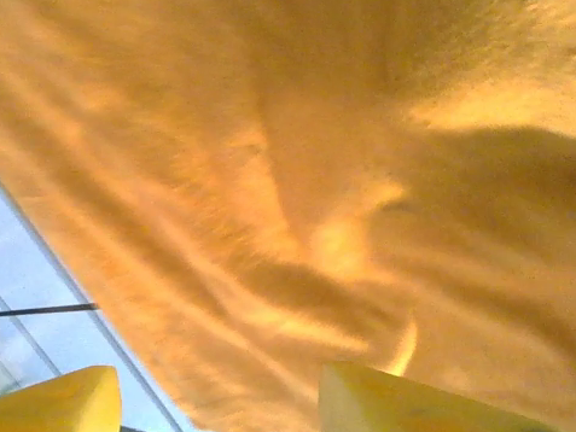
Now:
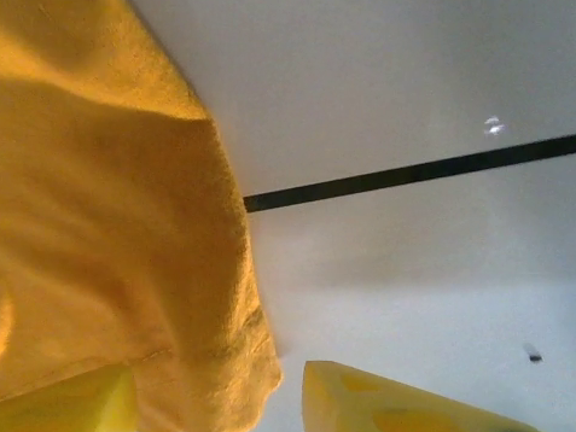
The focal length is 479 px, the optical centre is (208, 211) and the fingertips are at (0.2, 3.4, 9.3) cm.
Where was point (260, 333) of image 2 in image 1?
out of view
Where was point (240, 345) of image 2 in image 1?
out of view
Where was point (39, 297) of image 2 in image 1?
[449, 327]
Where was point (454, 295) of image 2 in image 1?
out of view
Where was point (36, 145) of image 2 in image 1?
[491, 187]
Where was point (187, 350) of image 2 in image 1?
out of view
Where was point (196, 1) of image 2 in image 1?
out of view
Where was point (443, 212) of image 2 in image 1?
out of view
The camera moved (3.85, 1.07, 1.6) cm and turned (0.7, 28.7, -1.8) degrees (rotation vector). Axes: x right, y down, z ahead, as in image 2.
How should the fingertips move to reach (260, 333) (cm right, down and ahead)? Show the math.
In image 1: out of view, so can't triangulate
Depth ~ 11.7 cm
Right of the camera = (x - centre x) * depth / focal length = (260 - 208) * 11.7 / 479 = 1.3 cm
Down from the camera = (y - centre y) * depth / focal length = (333 - 211) * 11.7 / 479 = 3.0 cm
From the fingertips = (right, down, depth) - fingertips = (1.3, 3.0, 11.7) - (0.2, 3.4, 9.3) = (1.1, -0.4, 2.4) cm
Between the fingers? no
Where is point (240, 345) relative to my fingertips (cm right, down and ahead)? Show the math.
In image 1: out of view, so can't triangulate
Depth ~ 11.2 cm
Right of the camera = (x - centre x) * depth / focal length = (240 - 208) * 11.2 / 479 = 0.7 cm
Down from the camera = (y - centre y) * depth / focal length = (345 - 211) * 11.2 / 479 = 3.1 cm
From the fingertips = (right, down, depth) - fingertips = (0.7, 3.1, 11.2) - (0.2, 3.4, 9.3) = (0.5, -0.3, 1.9) cm
Between the fingers? no
